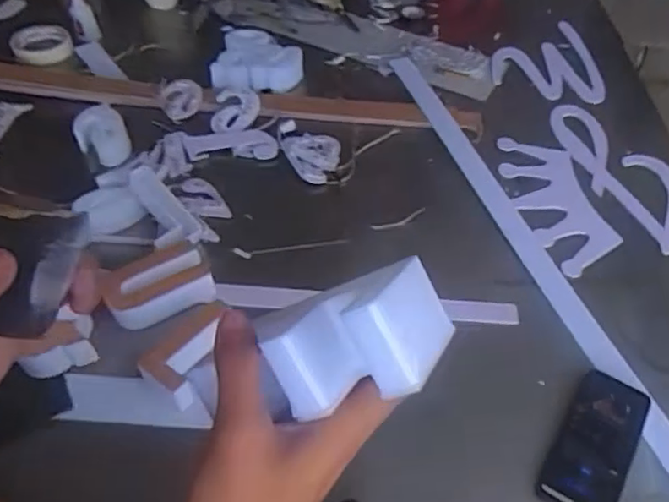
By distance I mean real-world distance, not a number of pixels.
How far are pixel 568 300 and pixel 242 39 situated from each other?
0.758 metres

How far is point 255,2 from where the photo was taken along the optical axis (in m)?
1.239

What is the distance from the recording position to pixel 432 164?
0.931 m

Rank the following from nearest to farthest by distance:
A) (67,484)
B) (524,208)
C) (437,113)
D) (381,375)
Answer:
(381,375)
(67,484)
(524,208)
(437,113)

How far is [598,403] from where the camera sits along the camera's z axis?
0.644 meters

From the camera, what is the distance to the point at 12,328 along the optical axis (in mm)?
301

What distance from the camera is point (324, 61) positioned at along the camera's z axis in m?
1.145

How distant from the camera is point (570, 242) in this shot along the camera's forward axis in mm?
817

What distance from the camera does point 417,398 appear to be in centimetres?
67.6

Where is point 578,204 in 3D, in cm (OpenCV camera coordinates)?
(37.0, -7.1, 86.5)

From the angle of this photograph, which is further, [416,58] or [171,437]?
[416,58]

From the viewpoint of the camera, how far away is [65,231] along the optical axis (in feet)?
0.872

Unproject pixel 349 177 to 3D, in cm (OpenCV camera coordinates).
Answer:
(2.6, -11.3, 91.7)

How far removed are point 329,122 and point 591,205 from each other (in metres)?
0.448

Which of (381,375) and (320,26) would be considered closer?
(381,375)

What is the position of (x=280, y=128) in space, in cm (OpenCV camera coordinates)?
(-8.1, -19.8, 97.7)

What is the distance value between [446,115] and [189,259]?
50.3cm

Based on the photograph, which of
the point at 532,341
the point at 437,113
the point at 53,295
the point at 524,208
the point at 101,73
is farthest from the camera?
the point at 101,73

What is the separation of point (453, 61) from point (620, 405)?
697 mm

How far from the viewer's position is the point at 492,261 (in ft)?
2.635

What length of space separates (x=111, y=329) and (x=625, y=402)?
0.586 metres

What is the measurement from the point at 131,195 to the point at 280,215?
0.656 feet

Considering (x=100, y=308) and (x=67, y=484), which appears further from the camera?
(x=100, y=308)
